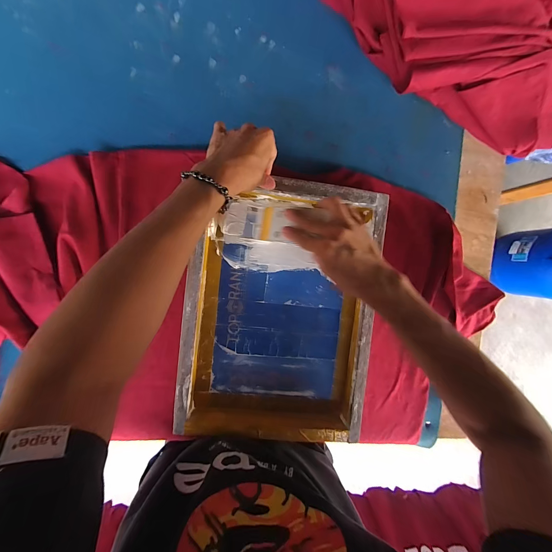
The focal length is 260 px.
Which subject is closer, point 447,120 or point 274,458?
point 274,458

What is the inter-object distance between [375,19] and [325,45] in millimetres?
76

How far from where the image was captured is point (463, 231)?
478 millimetres

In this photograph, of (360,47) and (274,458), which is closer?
(274,458)

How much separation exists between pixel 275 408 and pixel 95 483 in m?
0.307

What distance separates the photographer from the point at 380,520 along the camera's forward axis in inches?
38.72

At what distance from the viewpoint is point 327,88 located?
1.406 feet

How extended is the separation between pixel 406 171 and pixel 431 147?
0.061m

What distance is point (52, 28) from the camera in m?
0.378

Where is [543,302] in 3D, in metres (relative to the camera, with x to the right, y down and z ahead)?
(1.519, 0.150, 1.486)

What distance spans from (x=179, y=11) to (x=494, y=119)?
527mm

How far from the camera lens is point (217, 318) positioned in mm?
427

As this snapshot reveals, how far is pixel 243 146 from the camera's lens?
30.1cm

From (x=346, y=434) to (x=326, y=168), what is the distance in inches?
17.15

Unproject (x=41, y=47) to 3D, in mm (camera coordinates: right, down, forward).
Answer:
(-334, -326, 374)

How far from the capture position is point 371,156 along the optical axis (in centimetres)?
44.4

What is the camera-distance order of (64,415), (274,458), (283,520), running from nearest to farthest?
(64,415), (283,520), (274,458)

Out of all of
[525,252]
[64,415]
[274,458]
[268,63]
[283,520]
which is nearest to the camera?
[64,415]

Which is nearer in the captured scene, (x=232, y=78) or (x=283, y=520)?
(x=283, y=520)

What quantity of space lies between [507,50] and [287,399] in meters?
0.629

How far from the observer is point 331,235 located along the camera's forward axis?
0.317 meters

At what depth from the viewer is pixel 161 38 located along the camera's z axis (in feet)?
1.301

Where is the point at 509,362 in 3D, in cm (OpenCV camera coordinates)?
(130.9, 48.6, 146.8)
